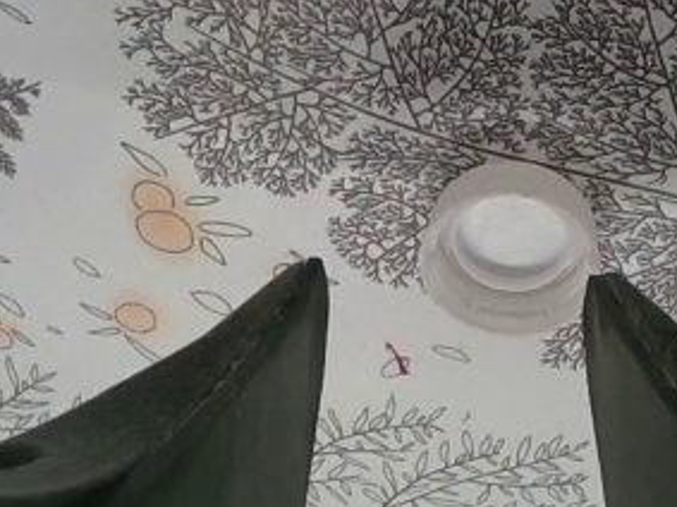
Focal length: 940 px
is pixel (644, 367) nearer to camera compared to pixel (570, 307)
Yes.
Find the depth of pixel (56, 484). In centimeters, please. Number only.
6.7
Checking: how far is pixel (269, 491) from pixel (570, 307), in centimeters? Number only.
7.6
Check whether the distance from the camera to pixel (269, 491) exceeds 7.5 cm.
Yes.
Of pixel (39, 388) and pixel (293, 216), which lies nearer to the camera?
pixel (293, 216)
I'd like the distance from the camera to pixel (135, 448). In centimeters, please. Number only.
8.1
